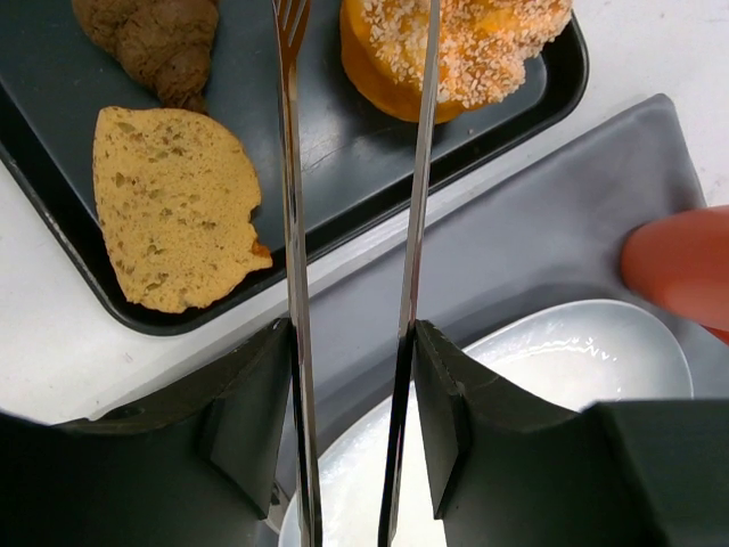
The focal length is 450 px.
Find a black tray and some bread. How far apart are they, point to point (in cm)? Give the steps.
Black tray: pixel (57, 80), depth ≈ 25.2 cm
Bread: pixel (175, 182), depth ≈ 24.0 cm
Difference in the image plane ≈ 9.6 cm
Depth difference = 25.2 - 24.0 = 1.2 cm
Total distance = √(difference in the image plane² + depth difference²) = √(9.6² + 1.2²) = 9.7 cm
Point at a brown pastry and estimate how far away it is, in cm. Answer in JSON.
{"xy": [161, 39], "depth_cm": 22.6}
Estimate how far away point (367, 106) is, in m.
0.286
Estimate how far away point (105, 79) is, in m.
0.256
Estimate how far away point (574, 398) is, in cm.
33.1
